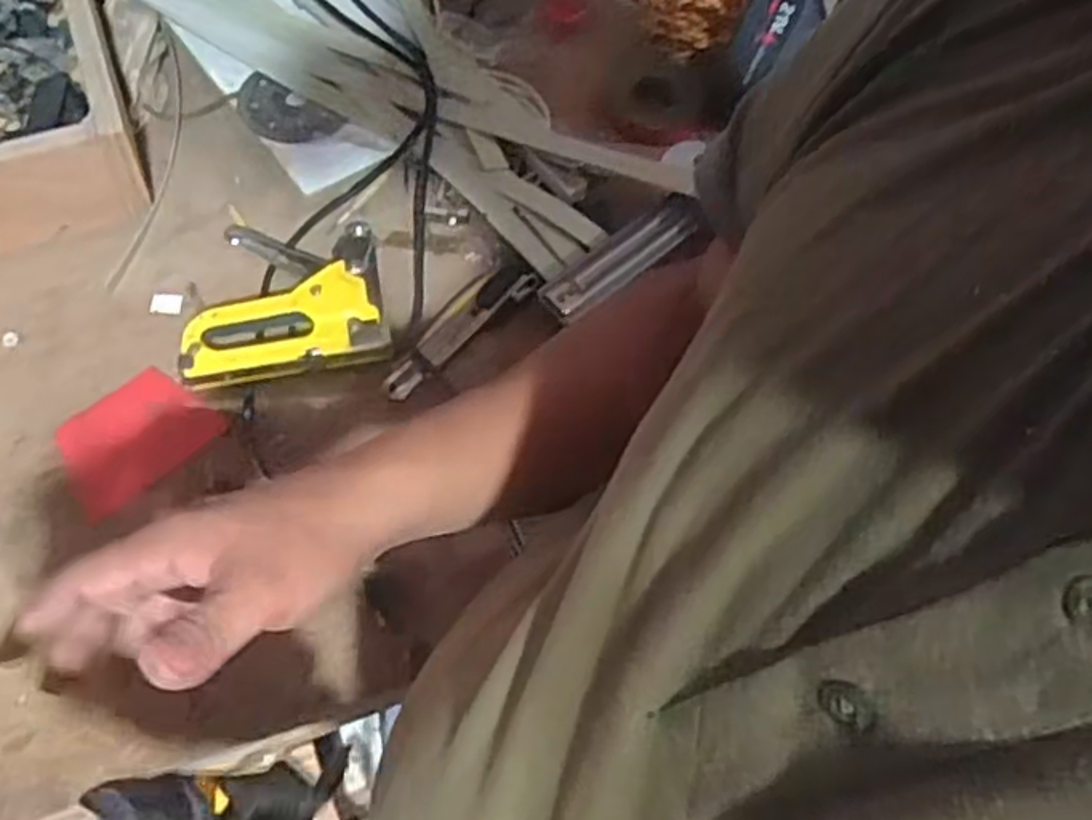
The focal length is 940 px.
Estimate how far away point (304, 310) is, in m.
0.71
